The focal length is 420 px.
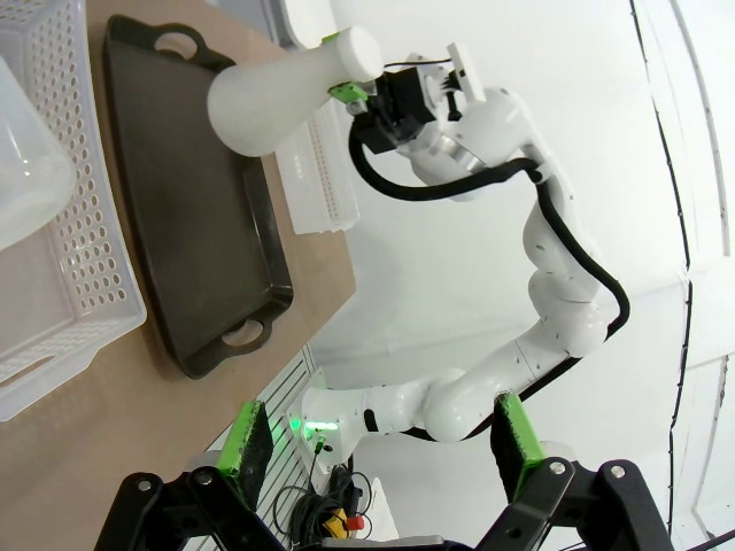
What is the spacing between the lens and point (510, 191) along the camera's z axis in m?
1.625

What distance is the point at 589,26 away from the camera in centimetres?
130.4

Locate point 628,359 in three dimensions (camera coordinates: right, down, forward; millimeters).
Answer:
(1218, 367, 1648)

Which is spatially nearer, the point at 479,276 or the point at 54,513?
the point at 54,513

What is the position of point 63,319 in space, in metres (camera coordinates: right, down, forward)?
(-0.240, 0.031, 0.268)

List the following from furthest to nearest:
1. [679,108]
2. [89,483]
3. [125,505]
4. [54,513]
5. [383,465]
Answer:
[383,465], [679,108], [89,483], [54,513], [125,505]

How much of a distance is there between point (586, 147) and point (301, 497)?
1.583 metres

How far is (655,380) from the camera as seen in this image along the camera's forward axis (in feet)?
5.397

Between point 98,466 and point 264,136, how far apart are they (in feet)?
1.118

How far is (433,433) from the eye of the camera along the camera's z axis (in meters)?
0.834

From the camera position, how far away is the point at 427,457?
6.245ft

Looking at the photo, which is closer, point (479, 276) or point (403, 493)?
point (479, 276)

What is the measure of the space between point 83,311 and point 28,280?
55 millimetres

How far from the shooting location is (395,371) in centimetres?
194.3

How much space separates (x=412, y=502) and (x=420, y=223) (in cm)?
144.7

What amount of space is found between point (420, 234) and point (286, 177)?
3.619 feet

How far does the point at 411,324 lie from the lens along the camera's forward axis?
1876 mm

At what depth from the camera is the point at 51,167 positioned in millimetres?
194

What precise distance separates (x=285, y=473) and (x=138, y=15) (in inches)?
34.26

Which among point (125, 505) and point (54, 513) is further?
point (54, 513)

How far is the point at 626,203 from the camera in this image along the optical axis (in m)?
1.483

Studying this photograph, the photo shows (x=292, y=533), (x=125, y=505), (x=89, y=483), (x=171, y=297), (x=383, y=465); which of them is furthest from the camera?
(x=383, y=465)

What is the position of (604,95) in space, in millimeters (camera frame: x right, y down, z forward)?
(964, -751, 1378)
